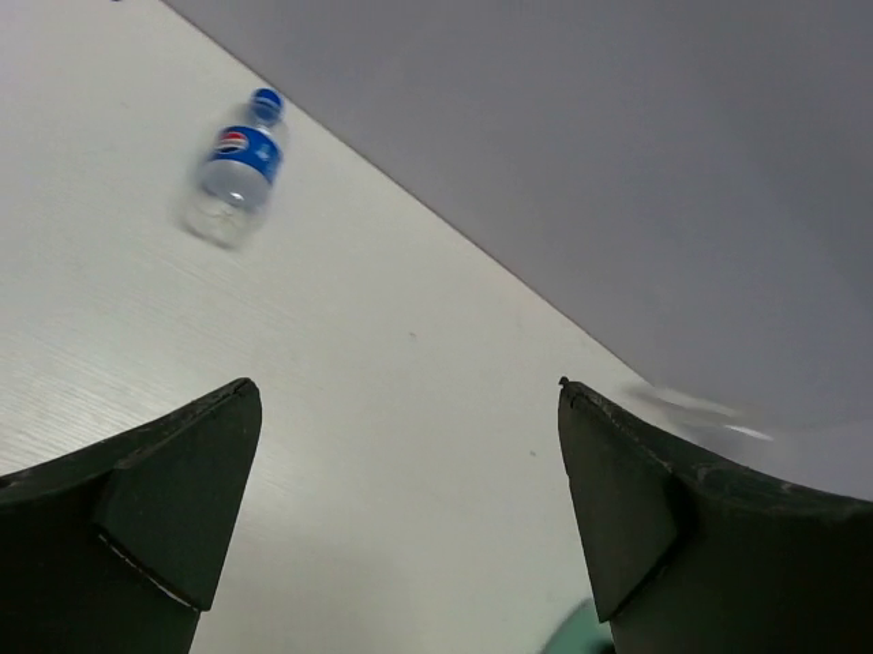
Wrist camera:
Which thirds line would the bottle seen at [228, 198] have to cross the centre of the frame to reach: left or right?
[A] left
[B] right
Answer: [B]
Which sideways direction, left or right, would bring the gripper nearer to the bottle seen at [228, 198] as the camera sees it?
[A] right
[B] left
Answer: [B]
